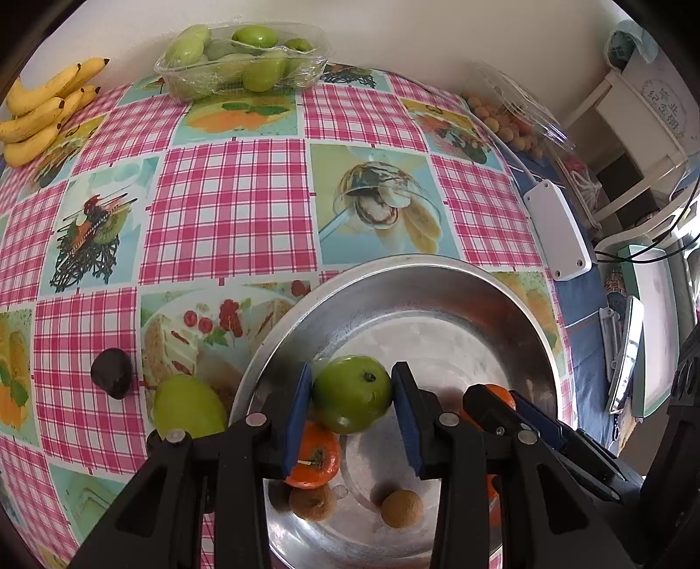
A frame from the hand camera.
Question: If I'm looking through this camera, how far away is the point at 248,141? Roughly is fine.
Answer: 0.19 m.

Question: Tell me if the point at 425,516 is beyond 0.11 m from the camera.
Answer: Yes.

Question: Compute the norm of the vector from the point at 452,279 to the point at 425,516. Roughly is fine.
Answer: 0.17 m.

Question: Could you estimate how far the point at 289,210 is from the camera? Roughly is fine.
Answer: 0.18 m.

